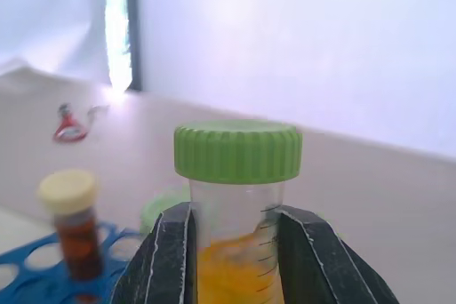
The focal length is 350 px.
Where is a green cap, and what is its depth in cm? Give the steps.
Location: (223, 151)
Opposite edges: (174, 152), (300, 152)
Apparent span = 300 − 174 = 126 px
Real span ≈ 3.2 cm
Distance from the camera = focal length × real span ÷ apparent span = 350 × 3.2 ÷ 126 = 8.9 cm
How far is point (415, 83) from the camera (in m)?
0.753
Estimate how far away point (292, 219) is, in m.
0.090
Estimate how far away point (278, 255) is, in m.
0.099
